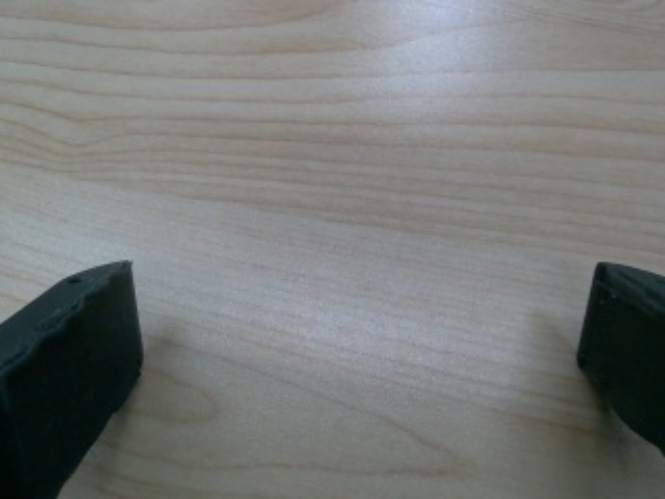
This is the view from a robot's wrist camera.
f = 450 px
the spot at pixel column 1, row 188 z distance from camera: 114 mm
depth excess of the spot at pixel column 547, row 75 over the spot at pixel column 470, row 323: 35 mm
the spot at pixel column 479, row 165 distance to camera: 121 mm
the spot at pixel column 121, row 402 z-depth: 85 mm
